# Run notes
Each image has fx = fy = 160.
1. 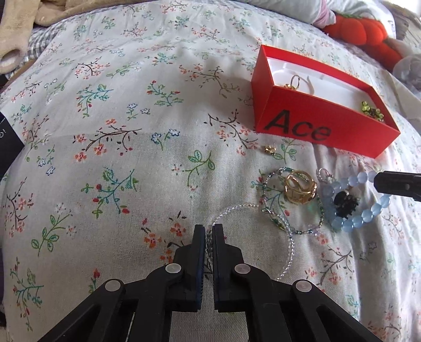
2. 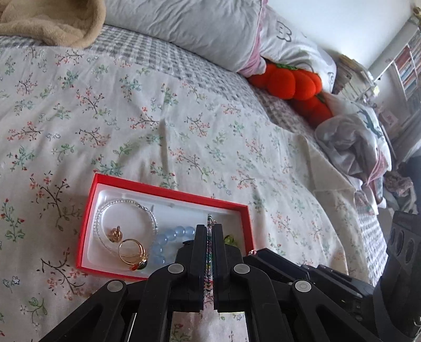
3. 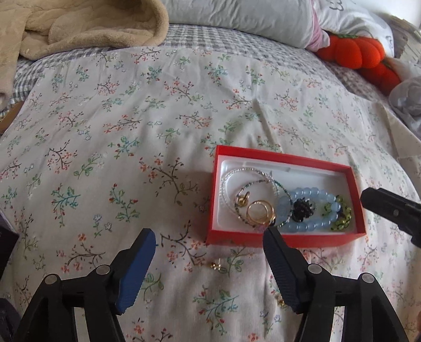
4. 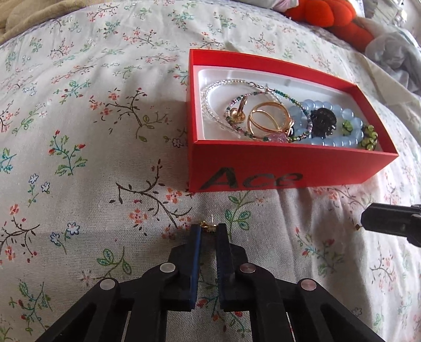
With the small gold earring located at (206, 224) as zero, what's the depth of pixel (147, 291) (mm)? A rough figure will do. -60 millimetres
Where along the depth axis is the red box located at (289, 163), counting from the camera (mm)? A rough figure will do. 107 millimetres
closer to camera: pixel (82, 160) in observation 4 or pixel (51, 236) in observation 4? pixel (51, 236) in observation 4
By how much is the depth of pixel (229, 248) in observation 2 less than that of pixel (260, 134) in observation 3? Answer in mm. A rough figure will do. 197 millimetres
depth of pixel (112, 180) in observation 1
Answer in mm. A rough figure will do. 130 millimetres
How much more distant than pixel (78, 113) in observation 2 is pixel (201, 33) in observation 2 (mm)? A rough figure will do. 235 millimetres
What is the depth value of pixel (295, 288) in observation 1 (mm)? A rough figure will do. 62 millimetres
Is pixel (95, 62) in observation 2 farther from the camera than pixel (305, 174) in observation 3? yes
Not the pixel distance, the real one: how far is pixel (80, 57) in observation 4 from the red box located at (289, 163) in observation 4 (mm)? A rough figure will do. 320 millimetres
